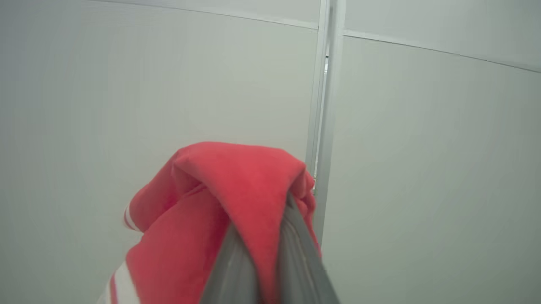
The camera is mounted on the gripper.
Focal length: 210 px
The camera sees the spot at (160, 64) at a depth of 54.2 cm.
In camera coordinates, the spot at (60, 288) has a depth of 49.3 cm.
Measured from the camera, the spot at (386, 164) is 60.3 cm away.
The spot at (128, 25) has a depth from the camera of 53.3 cm.
